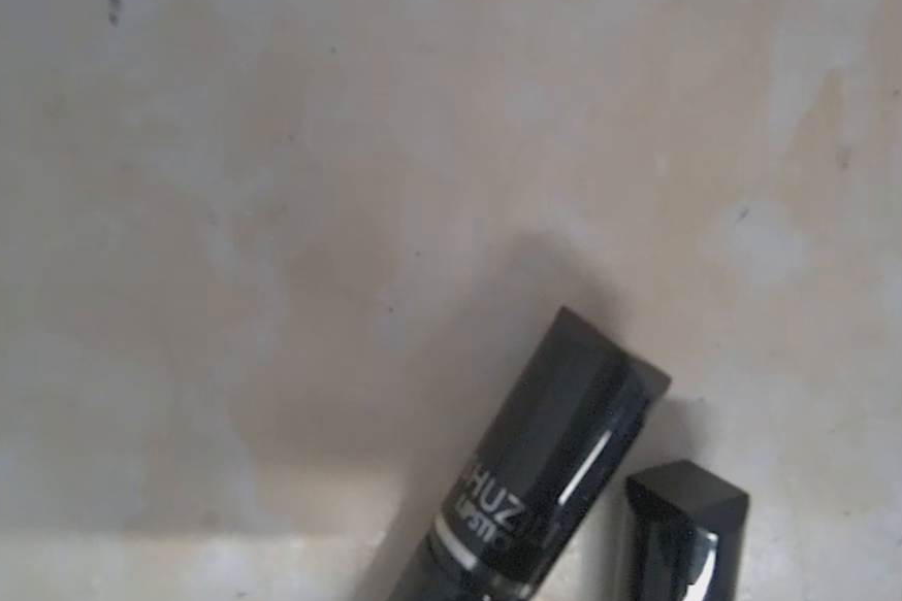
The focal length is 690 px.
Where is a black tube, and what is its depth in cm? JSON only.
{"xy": [545, 460], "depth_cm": 10.2}
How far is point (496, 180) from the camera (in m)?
0.104
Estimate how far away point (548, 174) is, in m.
0.105
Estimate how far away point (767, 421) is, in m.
0.123
